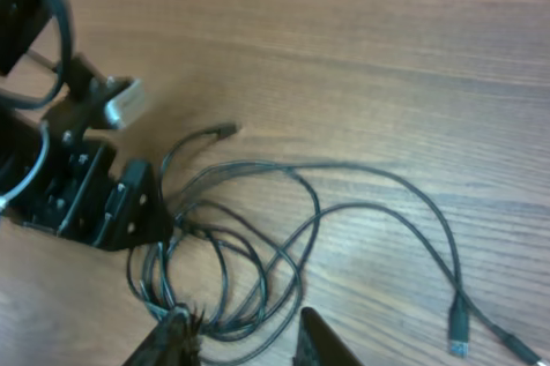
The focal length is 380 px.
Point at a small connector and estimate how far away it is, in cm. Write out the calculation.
Location: (459, 322)
Endpoints: (459, 296), (459, 357)
Apparent span = 357 - 296 = 61 px
Actual span ≈ 5.0 cm
Depth = focal length · actual span / apparent span = 380 · 5.0 / 61 = 31.1 cm
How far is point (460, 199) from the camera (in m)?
0.33
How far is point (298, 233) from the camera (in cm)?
37.1
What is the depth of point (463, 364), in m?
0.31
